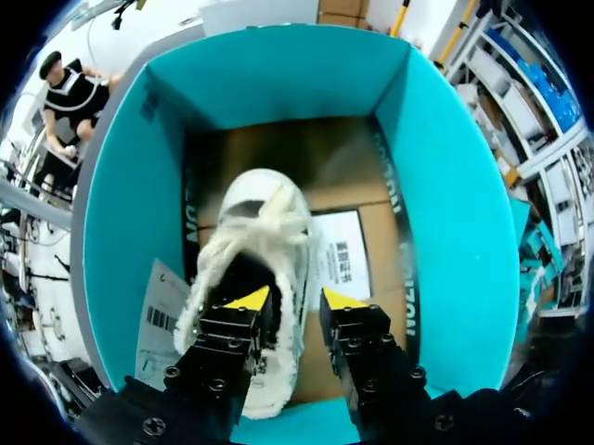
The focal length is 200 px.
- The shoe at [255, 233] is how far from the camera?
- 5.4 inches.
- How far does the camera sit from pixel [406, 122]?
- 7.2 inches.
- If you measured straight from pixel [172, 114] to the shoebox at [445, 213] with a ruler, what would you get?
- 12.2 inches.
